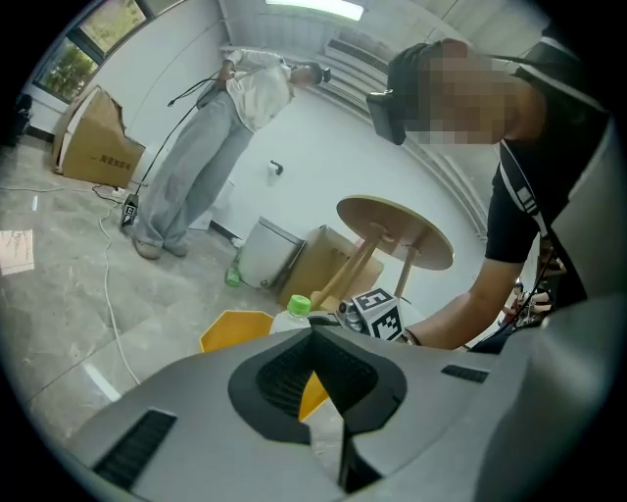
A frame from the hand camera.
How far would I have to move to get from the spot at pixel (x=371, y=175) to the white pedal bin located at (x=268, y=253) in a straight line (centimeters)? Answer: 196.2 cm
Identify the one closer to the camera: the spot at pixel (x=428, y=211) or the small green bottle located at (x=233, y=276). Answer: the small green bottle located at (x=233, y=276)
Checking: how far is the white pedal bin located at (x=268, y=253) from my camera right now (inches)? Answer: 38.4 in
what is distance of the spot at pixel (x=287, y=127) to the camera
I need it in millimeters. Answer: 1648 mm
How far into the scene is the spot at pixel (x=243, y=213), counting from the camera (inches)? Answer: 67.1 in
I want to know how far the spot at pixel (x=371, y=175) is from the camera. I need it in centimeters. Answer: 200.8 cm
